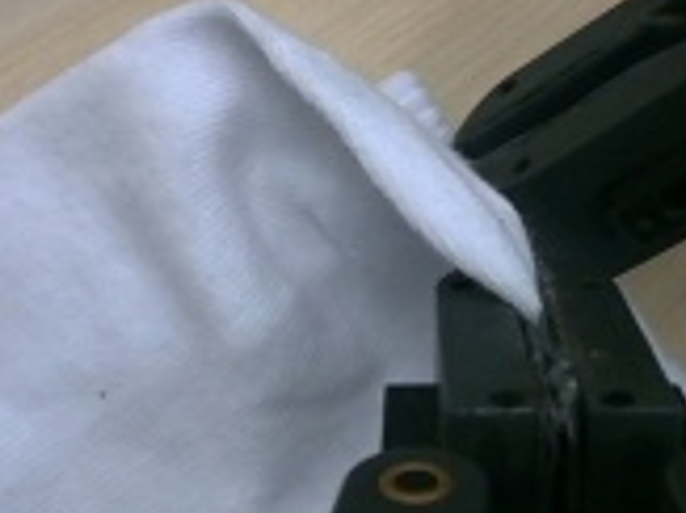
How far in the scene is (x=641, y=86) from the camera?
0.112 meters

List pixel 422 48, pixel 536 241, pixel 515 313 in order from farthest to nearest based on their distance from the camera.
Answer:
pixel 422 48, pixel 536 241, pixel 515 313

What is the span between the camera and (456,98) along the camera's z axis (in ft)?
0.577

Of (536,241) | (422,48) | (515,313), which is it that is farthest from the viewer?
(422,48)

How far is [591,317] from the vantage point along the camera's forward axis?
88 millimetres

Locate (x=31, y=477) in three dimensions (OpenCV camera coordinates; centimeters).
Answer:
(-4.1, 3.0, 12.7)

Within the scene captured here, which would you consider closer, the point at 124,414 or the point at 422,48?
the point at 124,414

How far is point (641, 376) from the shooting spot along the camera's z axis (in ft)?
0.250

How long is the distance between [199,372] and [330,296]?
23 mm

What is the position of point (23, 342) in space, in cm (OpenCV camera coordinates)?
(-4.4, 1.2, 13.4)

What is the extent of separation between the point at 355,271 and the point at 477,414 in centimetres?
6.9

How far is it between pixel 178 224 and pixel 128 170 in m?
0.011

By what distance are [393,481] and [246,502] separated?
0.226 feet

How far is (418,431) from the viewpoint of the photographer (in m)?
0.082

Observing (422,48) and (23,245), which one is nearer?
(23,245)

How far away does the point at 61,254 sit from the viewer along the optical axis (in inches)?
5.41

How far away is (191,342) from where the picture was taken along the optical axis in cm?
13.8

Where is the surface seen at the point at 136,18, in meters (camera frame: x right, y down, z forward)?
(-0.035, -0.041, 0.162)

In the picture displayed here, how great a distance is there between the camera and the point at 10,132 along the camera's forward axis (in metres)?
0.141

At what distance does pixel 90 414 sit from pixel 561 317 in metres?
0.074

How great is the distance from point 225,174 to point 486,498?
0.084 meters

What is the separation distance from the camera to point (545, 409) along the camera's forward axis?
7.8 centimetres

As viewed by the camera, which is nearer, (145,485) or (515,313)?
(515,313)
